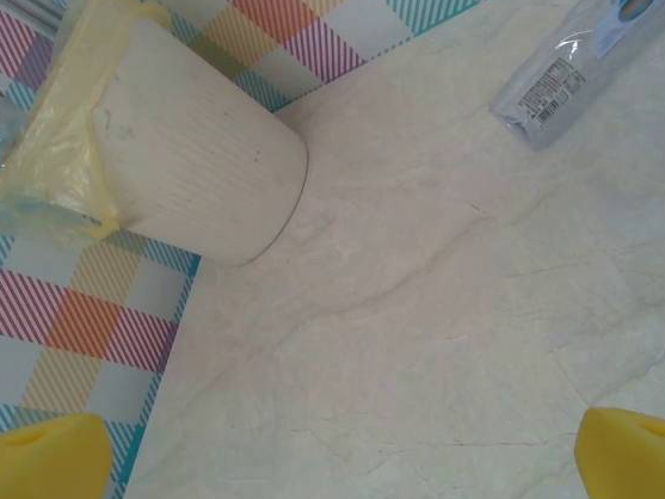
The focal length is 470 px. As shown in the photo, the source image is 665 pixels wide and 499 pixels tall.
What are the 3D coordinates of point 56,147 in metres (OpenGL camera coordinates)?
(-0.268, 0.099, -0.454)

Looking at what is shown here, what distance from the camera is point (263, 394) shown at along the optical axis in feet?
1.709

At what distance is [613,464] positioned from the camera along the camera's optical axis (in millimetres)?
81

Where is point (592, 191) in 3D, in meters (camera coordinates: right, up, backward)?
(0.187, 0.041, -0.334)

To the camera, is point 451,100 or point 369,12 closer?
point 451,100

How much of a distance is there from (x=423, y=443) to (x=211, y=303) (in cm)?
42.8

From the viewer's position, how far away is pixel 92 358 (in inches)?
28.20

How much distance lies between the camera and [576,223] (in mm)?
334

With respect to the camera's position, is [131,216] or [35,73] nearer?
[131,216]

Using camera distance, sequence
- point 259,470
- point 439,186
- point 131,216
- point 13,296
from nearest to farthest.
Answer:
point 439,186, point 259,470, point 131,216, point 13,296

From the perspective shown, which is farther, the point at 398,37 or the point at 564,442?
the point at 398,37

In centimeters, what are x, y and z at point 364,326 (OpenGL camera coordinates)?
(3.1, -7.4, -44.7)

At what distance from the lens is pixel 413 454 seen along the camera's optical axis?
35.6 cm

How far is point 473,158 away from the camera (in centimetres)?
43.0

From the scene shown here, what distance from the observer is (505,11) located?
475 millimetres

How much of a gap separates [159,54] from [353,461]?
455 millimetres

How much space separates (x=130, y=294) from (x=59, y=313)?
0.108 metres

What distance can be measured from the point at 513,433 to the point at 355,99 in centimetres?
45.8

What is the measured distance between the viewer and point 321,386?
45.8cm

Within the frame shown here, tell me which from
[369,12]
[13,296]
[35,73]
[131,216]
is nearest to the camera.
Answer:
[131,216]

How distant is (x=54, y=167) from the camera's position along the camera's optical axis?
0.463 meters

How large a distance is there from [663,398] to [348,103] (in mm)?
495

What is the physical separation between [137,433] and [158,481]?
6.36 inches
